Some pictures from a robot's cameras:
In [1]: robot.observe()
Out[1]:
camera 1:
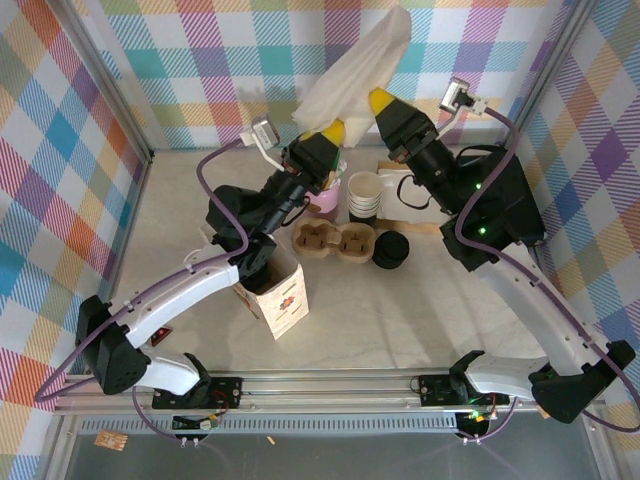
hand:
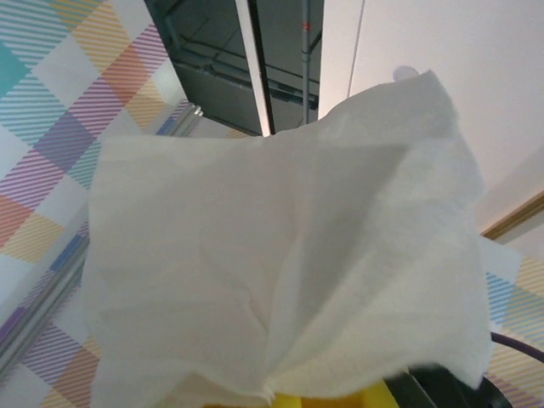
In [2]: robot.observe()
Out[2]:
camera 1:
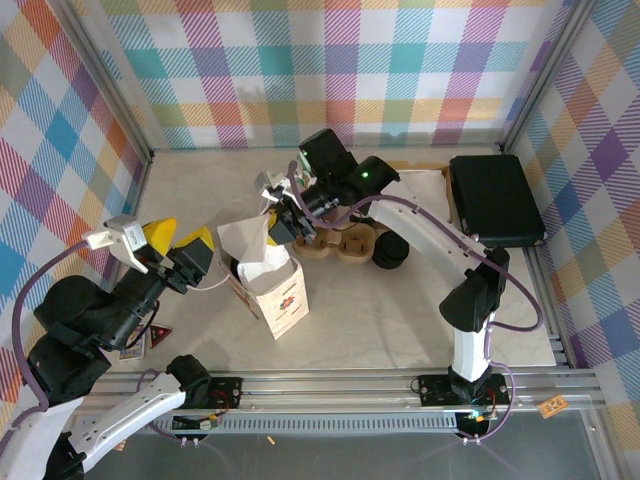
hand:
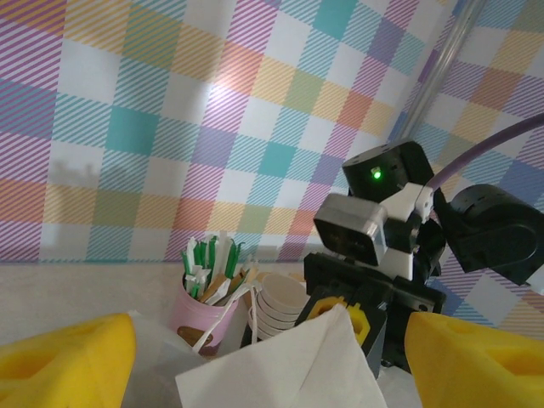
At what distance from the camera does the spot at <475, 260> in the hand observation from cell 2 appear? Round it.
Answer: 0.3 m
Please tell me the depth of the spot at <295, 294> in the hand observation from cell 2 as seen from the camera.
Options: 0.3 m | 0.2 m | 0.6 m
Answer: 0.6 m
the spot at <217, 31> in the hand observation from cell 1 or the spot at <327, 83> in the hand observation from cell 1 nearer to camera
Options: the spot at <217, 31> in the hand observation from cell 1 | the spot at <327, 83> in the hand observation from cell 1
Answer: the spot at <327, 83> in the hand observation from cell 1
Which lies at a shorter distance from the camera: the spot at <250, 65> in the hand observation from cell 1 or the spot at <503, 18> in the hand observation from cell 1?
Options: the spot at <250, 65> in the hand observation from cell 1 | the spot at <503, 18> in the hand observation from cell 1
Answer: the spot at <503, 18> in the hand observation from cell 1
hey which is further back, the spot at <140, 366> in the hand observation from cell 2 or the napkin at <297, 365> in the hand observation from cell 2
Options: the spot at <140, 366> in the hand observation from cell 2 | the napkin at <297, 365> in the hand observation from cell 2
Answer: the spot at <140, 366> in the hand observation from cell 2
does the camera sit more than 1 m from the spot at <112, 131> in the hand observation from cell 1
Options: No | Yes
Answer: No
